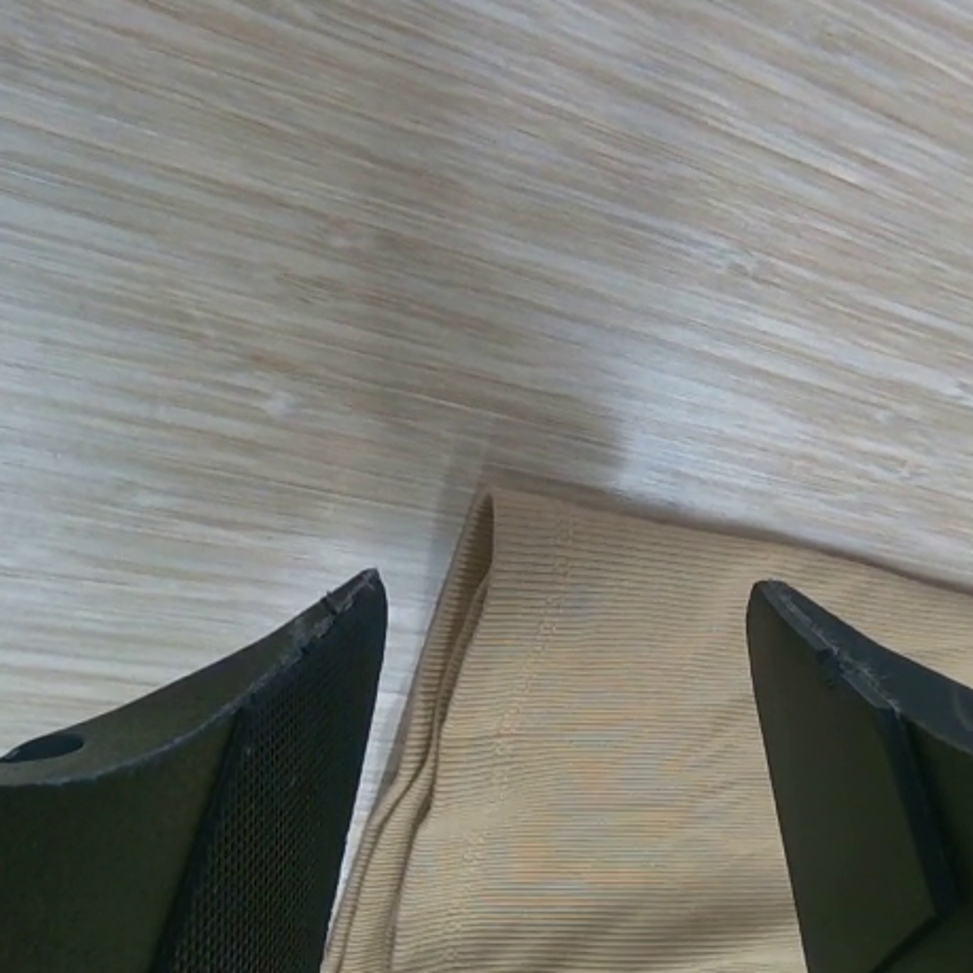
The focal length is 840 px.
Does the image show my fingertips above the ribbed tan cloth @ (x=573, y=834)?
Yes.
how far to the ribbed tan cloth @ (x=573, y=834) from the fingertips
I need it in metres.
About 0.094m.
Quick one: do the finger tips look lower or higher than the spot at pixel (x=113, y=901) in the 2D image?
Higher.
